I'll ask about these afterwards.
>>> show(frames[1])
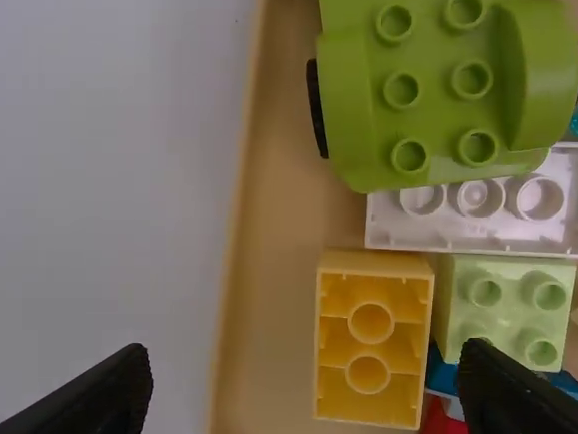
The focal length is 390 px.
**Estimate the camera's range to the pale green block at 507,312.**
The depth is 4.5 inches.

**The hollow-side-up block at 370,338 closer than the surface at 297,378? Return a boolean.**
True

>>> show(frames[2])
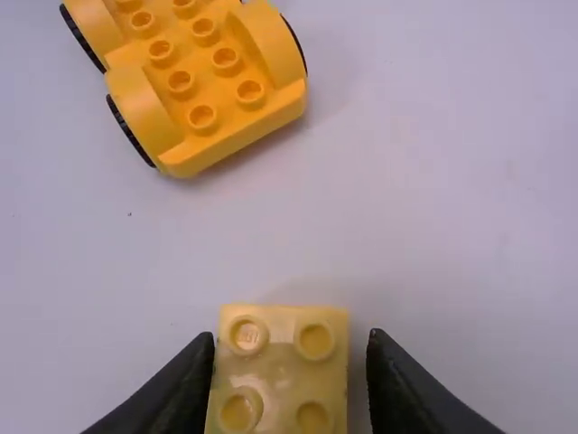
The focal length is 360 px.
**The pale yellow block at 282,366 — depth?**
The depth is 3.2 inches.

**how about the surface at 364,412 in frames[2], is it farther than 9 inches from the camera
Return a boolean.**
False

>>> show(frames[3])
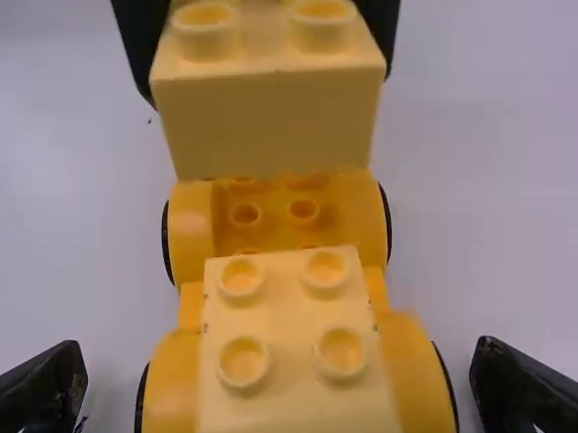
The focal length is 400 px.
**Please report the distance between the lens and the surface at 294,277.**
I'd say 3.1 inches.

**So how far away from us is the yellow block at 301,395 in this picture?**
Looks like 2.6 inches.

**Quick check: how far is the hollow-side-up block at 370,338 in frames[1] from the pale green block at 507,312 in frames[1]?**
Somewhere around 1.6 inches.

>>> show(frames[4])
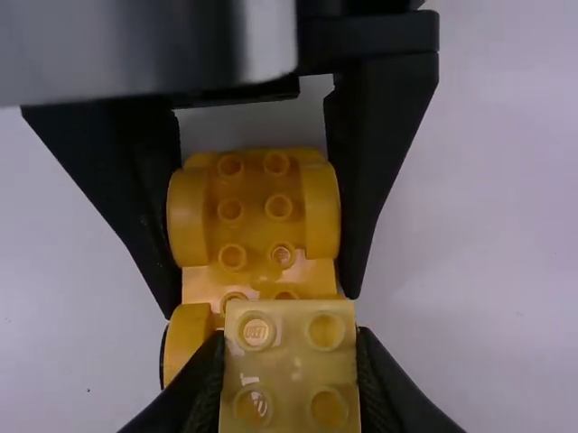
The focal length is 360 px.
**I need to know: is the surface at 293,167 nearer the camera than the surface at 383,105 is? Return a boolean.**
False

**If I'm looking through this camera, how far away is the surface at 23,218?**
5.7 inches or so.

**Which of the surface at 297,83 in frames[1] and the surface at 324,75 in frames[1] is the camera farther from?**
It's the surface at 297,83 in frames[1].

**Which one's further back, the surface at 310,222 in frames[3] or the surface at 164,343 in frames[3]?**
I think the surface at 310,222 in frames[3].

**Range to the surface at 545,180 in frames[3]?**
It's about 5.9 inches away.

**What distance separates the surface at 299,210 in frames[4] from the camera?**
Somewhere near 4.1 inches.

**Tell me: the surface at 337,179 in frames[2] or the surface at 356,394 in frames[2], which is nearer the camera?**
the surface at 356,394 in frames[2]

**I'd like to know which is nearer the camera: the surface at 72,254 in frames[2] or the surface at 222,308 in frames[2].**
The nearer one is the surface at 222,308 in frames[2].

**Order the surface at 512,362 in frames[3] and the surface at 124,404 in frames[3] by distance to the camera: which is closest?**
Going with the surface at 512,362 in frames[3].

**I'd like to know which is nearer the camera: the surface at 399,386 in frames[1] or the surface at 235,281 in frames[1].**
Closer: the surface at 399,386 in frames[1]

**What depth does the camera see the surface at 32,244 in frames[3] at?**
The camera is 5.3 inches from the surface at 32,244 in frames[3].

